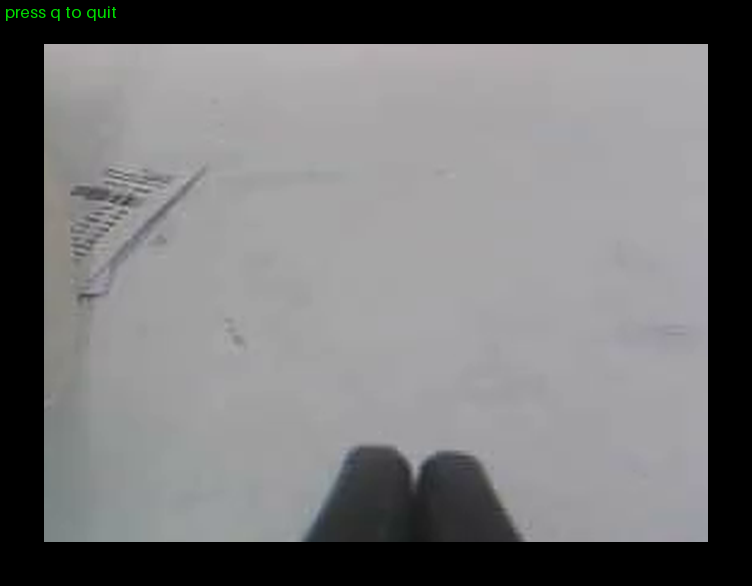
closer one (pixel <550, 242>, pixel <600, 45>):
pixel <550, 242>
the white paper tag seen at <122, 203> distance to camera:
0.491 metres
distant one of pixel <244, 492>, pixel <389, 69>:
pixel <389, 69>
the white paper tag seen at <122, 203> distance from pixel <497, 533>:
0.412 metres
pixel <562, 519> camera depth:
0.345 metres
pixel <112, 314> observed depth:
0.430 metres
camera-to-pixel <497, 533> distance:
0.100 metres
